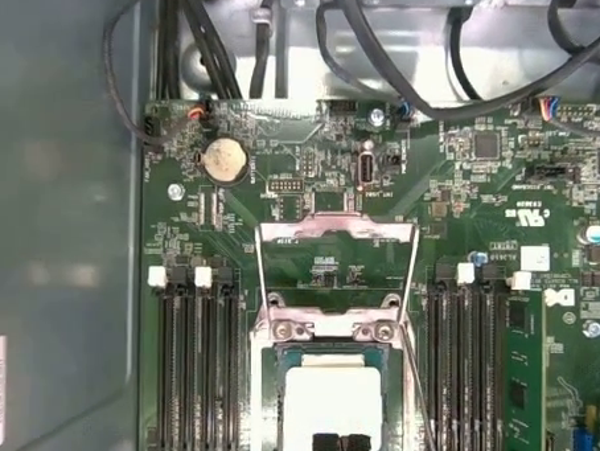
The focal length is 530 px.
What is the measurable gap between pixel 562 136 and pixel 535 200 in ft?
0.11

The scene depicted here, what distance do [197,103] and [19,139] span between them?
0.314 ft

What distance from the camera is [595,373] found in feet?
0.77

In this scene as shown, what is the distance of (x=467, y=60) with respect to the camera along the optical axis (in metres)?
0.27

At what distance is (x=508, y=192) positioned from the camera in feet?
0.80

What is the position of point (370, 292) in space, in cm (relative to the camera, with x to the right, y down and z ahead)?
(3.3, 3.1, 24.3)

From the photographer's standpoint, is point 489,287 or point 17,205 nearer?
point 17,205

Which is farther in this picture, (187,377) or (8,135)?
(187,377)

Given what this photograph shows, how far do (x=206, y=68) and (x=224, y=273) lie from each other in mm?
107

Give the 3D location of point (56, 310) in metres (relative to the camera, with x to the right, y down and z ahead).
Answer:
(-0.081, 0.028, 0.174)

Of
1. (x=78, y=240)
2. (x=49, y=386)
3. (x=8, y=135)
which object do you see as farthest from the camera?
(x=78, y=240)

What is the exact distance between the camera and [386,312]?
23.7cm

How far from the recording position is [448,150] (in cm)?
24.8

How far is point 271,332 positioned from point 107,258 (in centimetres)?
7.8

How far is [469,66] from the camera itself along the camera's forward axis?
264 millimetres

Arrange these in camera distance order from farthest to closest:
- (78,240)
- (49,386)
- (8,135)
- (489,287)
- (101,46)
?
1. (489,287)
2. (101,46)
3. (78,240)
4. (49,386)
5. (8,135)

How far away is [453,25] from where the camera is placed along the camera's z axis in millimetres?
260

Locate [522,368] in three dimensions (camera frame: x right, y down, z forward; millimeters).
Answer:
(94, 60, 216)

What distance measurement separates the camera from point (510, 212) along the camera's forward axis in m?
0.24

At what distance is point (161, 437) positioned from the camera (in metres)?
0.24

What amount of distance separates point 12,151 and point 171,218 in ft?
0.35

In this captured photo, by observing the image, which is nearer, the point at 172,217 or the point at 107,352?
the point at 107,352

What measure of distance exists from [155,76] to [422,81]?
13.4 cm
